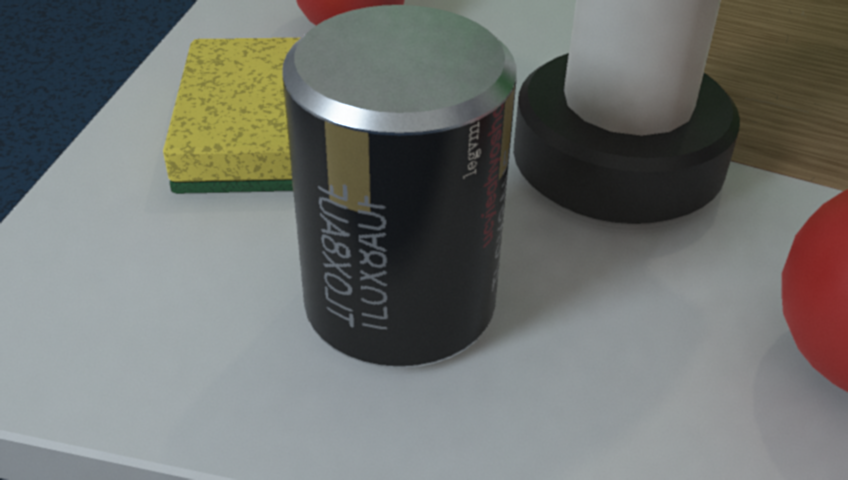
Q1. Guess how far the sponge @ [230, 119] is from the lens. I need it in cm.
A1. 42.0

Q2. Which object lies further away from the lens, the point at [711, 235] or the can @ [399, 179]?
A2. point at [711, 235]

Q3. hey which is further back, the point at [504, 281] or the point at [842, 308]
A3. point at [504, 281]

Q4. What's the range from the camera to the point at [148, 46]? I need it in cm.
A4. 216.2

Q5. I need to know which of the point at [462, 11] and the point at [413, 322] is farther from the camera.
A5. point at [462, 11]

